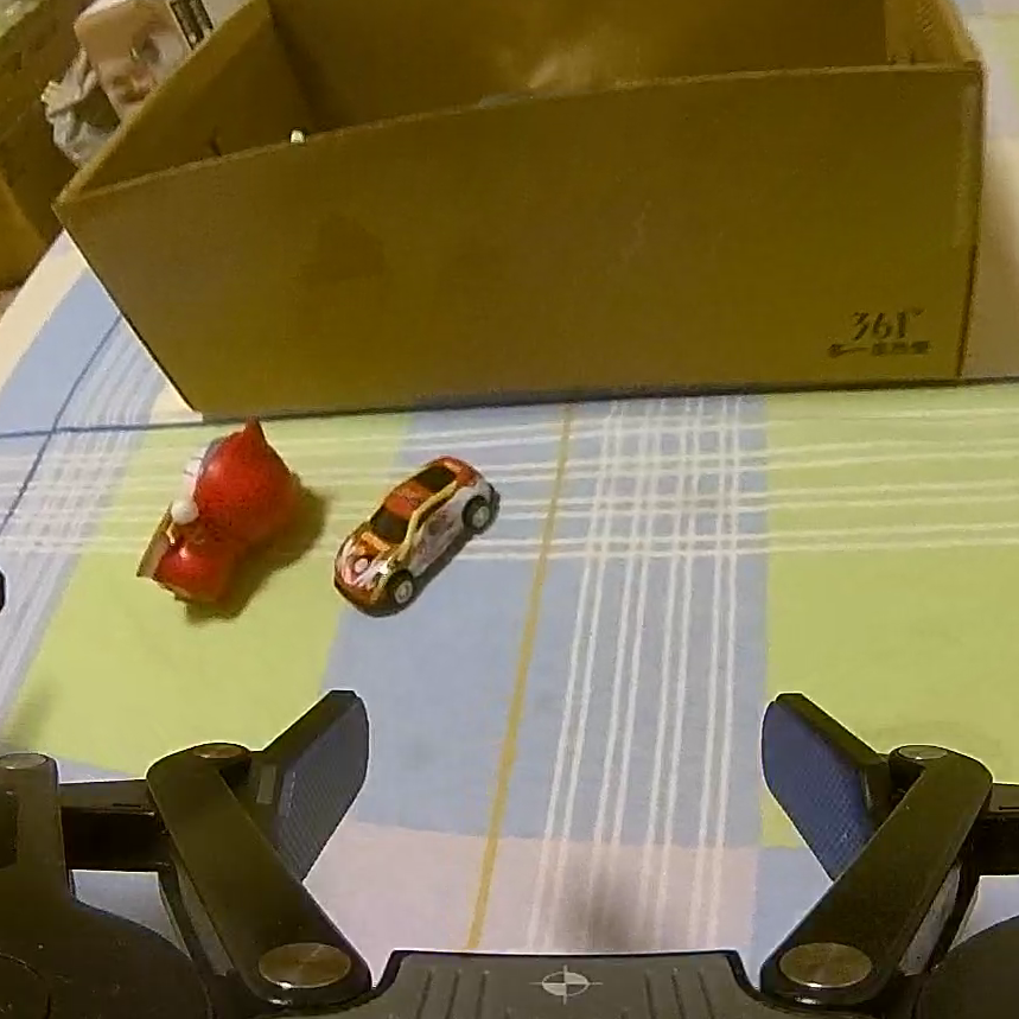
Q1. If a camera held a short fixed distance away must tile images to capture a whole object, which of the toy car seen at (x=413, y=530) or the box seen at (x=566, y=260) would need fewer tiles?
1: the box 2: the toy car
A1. 2: the toy car

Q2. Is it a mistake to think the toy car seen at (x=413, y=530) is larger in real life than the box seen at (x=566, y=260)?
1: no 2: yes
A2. 2: yes

